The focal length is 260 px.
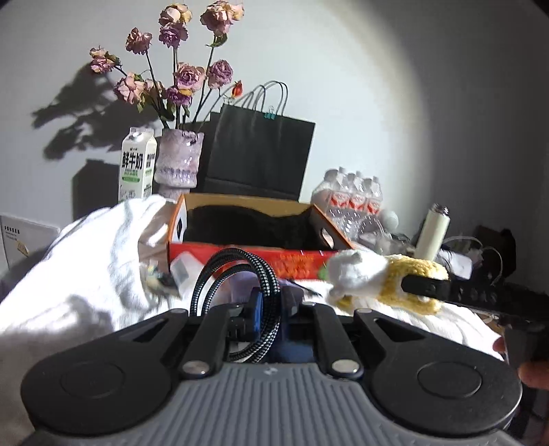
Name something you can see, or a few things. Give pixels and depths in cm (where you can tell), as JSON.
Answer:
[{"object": "plush", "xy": [384, 278]}, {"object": "milk carton", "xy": [137, 164], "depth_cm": 54.3}, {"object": "looped cable", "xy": [237, 270]}, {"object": "box", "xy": [247, 250]}, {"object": "black bag", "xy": [257, 151], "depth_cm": 64.0}]

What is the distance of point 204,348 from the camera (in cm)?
6.5

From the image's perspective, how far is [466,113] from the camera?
750 millimetres

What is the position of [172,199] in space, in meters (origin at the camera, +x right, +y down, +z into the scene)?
(-0.247, -0.074, 0.601)

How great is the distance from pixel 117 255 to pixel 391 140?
845 mm

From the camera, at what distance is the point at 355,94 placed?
27.66 inches

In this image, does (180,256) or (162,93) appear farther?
(162,93)

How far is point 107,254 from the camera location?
36.4 centimetres

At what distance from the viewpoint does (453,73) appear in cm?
68.9

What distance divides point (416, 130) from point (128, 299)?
3.140ft

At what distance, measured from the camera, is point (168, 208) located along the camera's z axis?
556 mm

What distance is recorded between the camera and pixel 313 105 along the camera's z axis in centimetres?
70.4

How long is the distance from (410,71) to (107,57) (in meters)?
0.937

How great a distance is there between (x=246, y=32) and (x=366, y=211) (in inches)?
26.77

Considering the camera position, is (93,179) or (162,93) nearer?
(162,93)

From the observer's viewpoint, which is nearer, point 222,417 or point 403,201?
point 222,417

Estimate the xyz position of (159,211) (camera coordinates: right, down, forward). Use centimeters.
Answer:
(-24.9, -3.8, 52.6)

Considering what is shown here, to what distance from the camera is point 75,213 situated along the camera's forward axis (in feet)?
2.361
